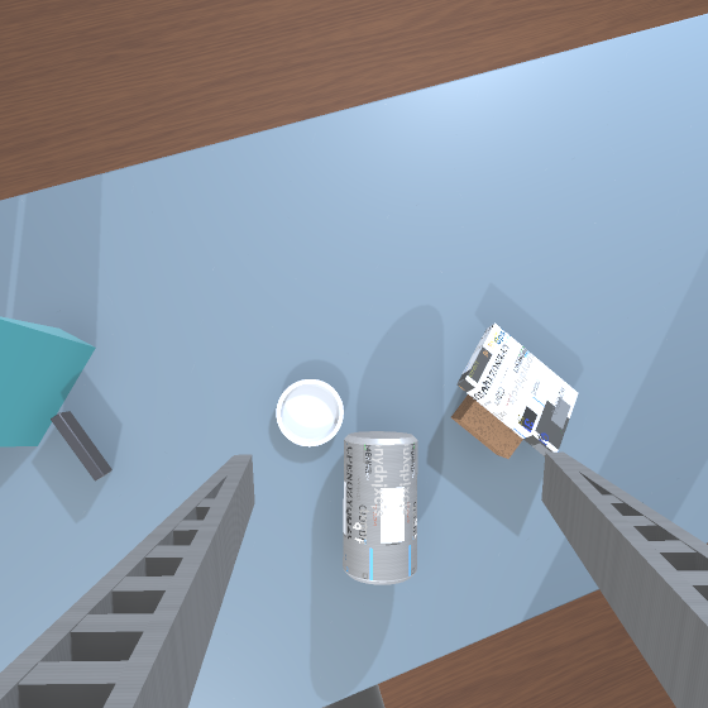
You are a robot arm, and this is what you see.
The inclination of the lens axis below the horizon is 82 deg.
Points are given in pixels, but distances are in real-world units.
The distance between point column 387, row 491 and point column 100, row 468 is 24.8 centimetres.
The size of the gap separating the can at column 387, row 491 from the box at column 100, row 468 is 20.7 centimetres.
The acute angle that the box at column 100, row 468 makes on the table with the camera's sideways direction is 55 deg.
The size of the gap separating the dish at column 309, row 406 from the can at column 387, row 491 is 1.1 centimetres.
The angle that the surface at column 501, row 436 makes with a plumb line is 90 deg.
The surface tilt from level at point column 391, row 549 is 7 deg.
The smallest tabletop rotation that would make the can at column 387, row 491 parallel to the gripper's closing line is 89 deg.
